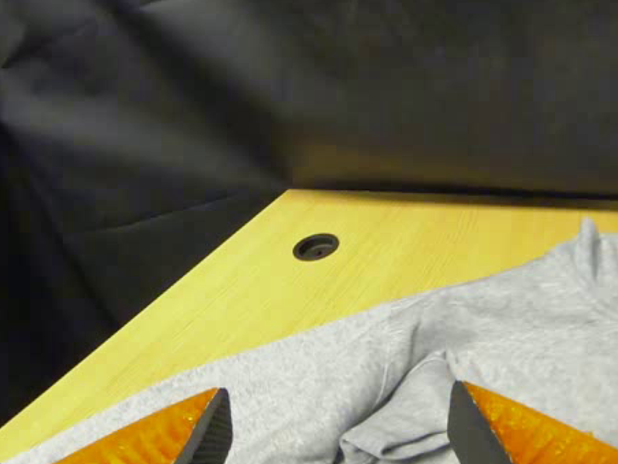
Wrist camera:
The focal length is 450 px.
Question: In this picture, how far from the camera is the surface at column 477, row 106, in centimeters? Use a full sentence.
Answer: The camera sees the surface at column 477, row 106 at a depth of 39.6 centimeters.

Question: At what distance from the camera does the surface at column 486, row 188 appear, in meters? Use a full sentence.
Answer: From where the picture was taken, the surface at column 486, row 188 is about 0.453 meters away.

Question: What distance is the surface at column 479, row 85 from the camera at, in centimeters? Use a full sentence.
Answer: Looking through the camera, the surface at column 479, row 85 is about 38.2 centimeters away.

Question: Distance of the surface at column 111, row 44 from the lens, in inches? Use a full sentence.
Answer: The surface at column 111, row 44 is at a depth of 18.4 inches.

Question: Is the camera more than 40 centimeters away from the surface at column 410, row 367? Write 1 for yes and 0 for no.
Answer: 0

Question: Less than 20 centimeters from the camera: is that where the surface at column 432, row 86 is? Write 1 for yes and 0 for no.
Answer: 0

